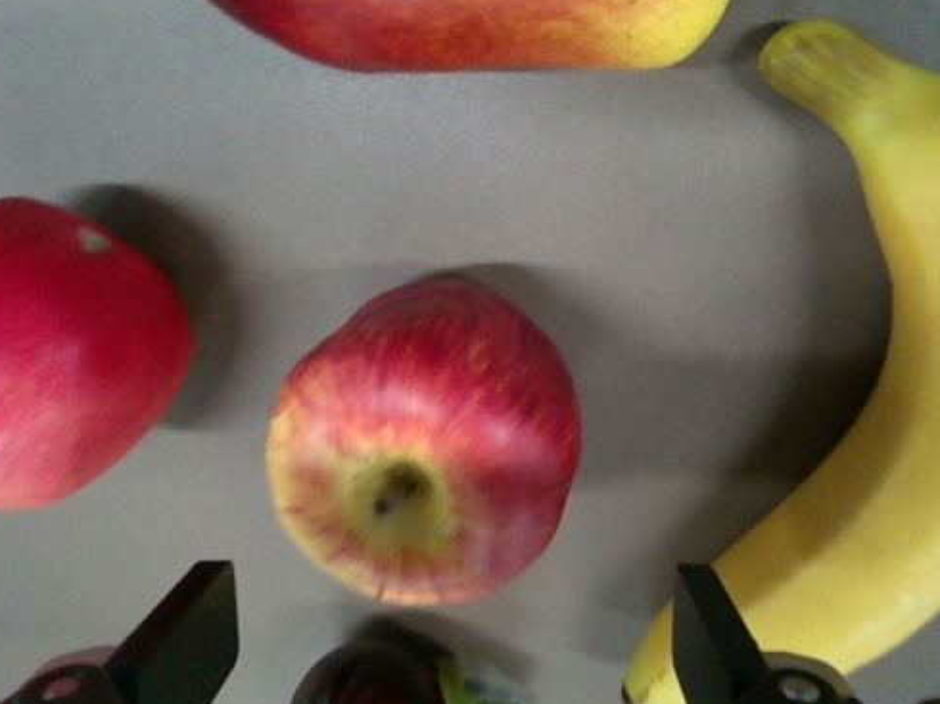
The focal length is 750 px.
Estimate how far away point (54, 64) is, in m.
0.202
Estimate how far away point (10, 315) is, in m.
0.163
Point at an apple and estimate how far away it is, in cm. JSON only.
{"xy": [424, 438], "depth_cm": 15.0}
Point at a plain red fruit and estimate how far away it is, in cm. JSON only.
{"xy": [25, 352], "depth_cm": 16.3}
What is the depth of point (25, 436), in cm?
16.8
